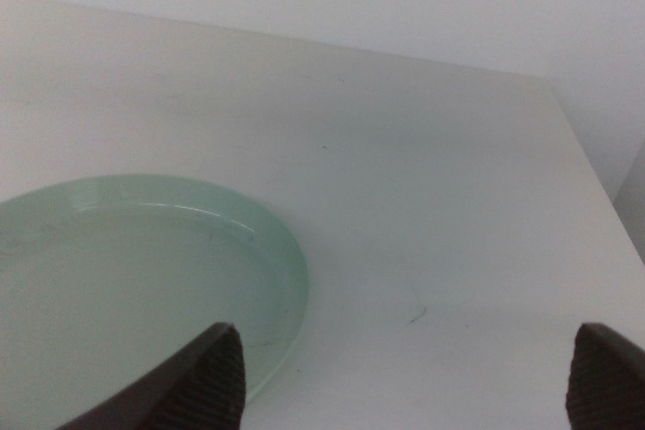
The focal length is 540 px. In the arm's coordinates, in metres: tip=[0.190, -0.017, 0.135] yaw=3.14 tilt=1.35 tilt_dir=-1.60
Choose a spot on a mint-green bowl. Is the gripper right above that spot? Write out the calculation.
Mint-green bowl: at (133, 287)
Where the gripper would land: below the picture
Error right in the picture ≈ -0.125 m
Error up in the picture ≈ 0.138 m
Picture right, in the arm's axes = (cos(yaw), sin(yaw)) = (cos(3.14), sin(3.14)) = (-1.000, 0.002)
Picture up, in the arm's axes = (-sin(yaw), cos(yaw)) = (-0.002, -1.000)
Move = error right × picture right + error up × picture up = -0.125 × (-1.000, 0.002) + 0.138 × (-0.002, -1.000) = (0.125, -0.138) m
Goal = tip + move = (0.190, -0.017) + (0.125, -0.138) = (0.315, -0.155) m
Distance to move = √(0.125² + (-0.138)²) = 0.186 m
Lined up (within 0.02 m)? 0.186 ≥ 0.02, so no
